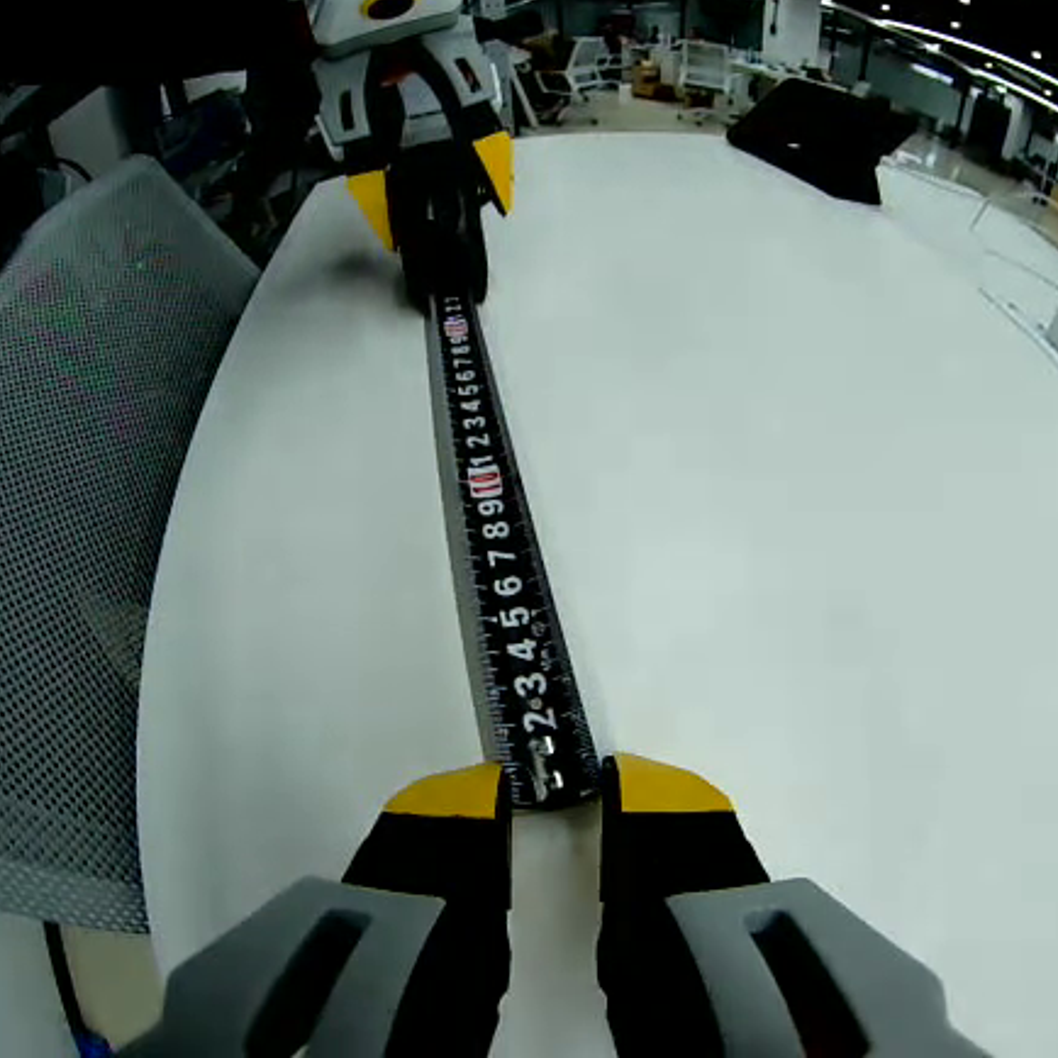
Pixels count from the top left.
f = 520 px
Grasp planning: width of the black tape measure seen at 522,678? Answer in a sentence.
It measures about 2.5 centimeters.

